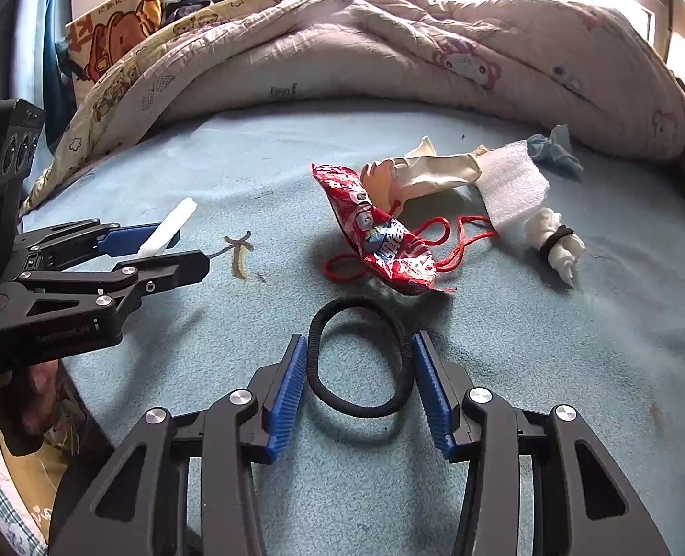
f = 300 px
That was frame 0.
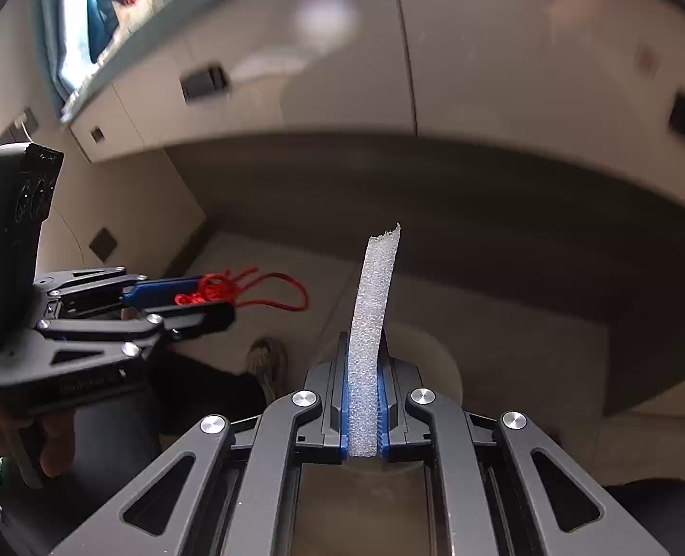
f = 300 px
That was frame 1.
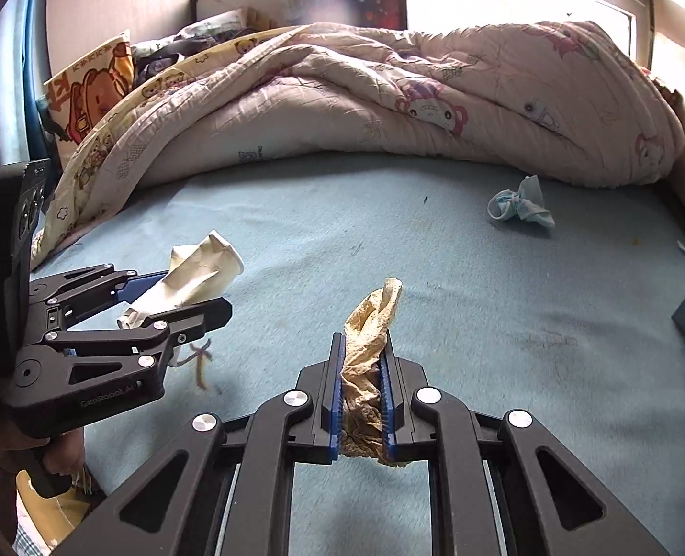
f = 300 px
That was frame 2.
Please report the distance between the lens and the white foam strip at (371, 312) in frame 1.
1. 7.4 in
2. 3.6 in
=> 2.
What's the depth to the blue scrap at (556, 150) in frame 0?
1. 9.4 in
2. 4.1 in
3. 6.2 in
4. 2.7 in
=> 1.
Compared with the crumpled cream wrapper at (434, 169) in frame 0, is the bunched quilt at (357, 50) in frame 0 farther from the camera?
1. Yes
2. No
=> 1.
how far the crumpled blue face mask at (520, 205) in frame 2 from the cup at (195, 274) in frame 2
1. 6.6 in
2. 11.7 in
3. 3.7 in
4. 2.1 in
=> 2.
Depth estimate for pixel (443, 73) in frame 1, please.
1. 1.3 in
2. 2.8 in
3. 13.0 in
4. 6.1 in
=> 4.
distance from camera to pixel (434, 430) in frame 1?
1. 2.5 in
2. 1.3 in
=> 1.
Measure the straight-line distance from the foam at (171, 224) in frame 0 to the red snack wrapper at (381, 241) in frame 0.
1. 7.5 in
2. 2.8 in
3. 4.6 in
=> 3.
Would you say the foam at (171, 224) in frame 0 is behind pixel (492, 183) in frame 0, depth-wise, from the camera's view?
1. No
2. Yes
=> 1.
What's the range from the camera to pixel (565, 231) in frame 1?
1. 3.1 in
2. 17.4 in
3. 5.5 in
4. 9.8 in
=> 2.
